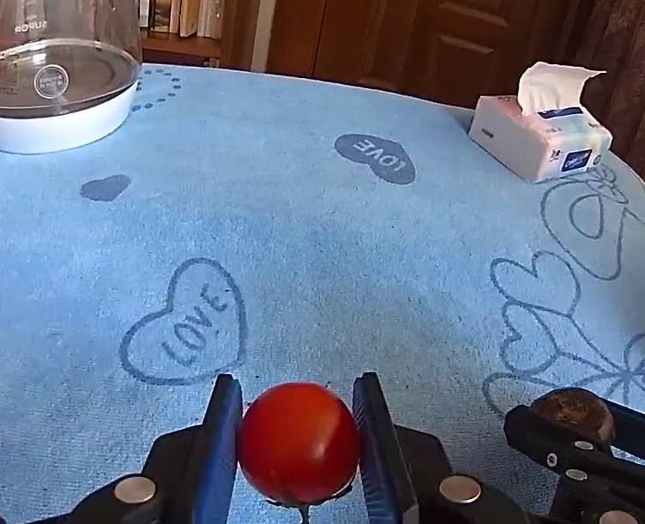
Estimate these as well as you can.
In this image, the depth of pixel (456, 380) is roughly 0.25 meters.
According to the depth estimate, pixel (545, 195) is 0.43 meters from the camera.
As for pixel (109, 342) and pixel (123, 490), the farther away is pixel (109, 342).
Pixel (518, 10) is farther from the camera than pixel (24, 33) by 0.91 meters.
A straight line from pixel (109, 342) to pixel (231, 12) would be 1.04 meters long.
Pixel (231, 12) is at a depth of 1.07 meters.
